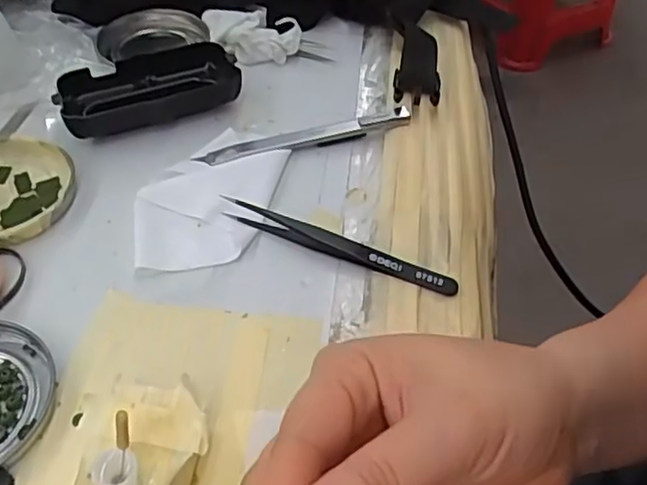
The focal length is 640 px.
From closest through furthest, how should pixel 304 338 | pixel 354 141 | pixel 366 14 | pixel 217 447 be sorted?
pixel 217 447
pixel 304 338
pixel 354 141
pixel 366 14

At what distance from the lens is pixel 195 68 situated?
42.9 cm

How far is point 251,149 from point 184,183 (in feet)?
0.15

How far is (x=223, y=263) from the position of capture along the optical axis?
334 millimetres

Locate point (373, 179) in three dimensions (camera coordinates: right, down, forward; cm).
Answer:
(2.9, -3.7, 37.6)

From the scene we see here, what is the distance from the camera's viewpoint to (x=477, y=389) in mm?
186

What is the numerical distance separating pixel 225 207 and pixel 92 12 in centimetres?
21.9

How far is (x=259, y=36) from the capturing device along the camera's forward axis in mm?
445

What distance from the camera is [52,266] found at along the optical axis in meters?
0.33

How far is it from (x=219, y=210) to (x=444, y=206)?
0.408 ft

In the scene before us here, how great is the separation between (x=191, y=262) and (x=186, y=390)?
0.10 metres

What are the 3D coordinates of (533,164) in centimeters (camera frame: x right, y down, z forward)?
(62.0, -23.0, 189.9)

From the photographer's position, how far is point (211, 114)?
1.345ft

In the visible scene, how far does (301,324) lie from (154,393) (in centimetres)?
8.4

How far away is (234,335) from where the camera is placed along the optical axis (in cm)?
30.7

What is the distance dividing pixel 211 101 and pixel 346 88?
9.4cm

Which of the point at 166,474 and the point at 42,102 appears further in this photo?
the point at 42,102

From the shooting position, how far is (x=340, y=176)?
15.03 inches

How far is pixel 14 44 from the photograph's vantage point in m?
0.43

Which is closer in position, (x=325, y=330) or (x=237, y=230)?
(x=325, y=330)

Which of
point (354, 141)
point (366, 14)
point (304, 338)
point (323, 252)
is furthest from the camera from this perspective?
point (366, 14)

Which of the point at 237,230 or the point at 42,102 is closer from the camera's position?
the point at 237,230

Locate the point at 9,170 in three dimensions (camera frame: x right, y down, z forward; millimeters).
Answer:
(-184, -42, 379)
